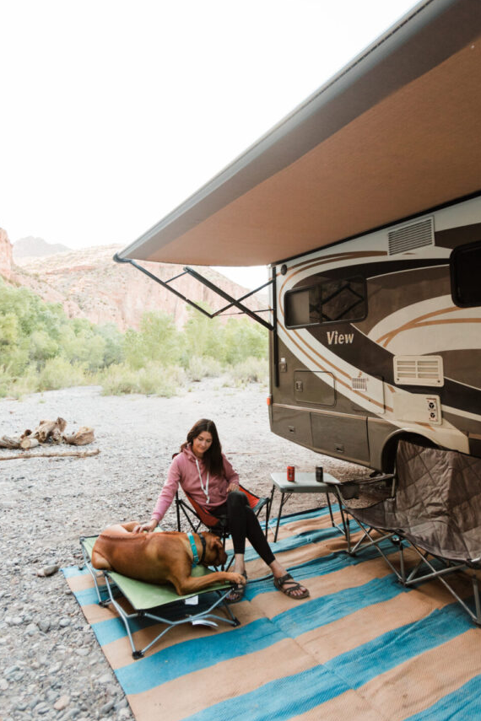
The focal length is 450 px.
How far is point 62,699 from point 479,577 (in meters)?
2.33

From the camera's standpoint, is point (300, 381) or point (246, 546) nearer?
point (246, 546)

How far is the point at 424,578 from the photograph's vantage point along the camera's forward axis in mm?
2500

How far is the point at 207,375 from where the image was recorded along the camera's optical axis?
54.0 ft

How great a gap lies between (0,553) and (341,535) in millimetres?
2347

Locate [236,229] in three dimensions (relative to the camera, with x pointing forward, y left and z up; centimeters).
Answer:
(363, 3, 108)

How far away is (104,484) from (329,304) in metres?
2.88

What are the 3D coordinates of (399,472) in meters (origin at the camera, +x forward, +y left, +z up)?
(3.35, -1.11, -0.76)

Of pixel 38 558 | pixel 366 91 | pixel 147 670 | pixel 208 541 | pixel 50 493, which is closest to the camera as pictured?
pixel 366 91

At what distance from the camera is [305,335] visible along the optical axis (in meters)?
4.49

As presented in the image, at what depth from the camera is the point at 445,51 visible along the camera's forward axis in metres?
1.44

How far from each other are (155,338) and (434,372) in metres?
13.0

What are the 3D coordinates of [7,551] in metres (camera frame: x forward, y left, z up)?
(3.13, 1.57, -1.26)

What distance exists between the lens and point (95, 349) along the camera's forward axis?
18.3m

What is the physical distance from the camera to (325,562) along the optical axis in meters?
3.01

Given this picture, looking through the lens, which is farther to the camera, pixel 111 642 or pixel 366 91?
pixel 111 642

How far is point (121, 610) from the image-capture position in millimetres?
2183

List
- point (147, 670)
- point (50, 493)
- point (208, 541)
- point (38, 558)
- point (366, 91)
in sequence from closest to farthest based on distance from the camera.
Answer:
point (366, 91)
point (147, 670)
point (208, 541)
point (38, 558)
point (50, 493)

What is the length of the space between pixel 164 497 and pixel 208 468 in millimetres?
324

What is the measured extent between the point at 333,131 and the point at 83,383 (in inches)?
554

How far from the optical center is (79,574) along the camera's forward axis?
9.20 ft

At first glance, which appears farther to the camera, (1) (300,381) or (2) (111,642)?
(1) (300,381)

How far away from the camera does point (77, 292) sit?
37369mm
